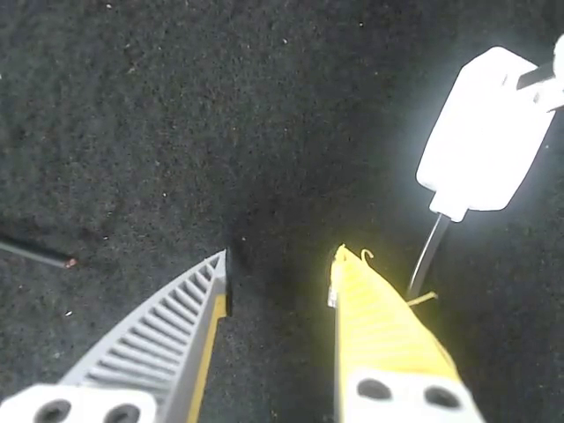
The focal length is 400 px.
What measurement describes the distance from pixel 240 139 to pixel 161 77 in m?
0.04

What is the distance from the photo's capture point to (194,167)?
143 mm

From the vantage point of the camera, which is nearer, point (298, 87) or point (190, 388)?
point (190, 388)

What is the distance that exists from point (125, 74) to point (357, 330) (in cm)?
11.4

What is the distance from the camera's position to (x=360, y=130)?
147 mm

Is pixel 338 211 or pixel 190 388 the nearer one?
pixel 190 388

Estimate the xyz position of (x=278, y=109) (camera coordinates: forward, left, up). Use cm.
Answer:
(14.5, -0.3, 3.5)

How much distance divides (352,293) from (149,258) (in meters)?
0.07

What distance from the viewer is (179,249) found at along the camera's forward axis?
0.14 meters

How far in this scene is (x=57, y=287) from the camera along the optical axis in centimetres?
13.8

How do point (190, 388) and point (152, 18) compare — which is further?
point (152, 18)

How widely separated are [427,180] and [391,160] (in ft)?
0.05

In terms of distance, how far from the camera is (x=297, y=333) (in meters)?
0.14

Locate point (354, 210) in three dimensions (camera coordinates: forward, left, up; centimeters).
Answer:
(14.6, -3.0, -0.2)

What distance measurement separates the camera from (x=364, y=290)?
0.349 ft

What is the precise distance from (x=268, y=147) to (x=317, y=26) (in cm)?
4.8

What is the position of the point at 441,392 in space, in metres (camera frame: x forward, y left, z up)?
(0.073, -0.031, -0.034)

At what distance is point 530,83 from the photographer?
122 mm

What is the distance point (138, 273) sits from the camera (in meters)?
0.14

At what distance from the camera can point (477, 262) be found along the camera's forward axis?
148mm

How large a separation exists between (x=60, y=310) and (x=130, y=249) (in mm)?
31
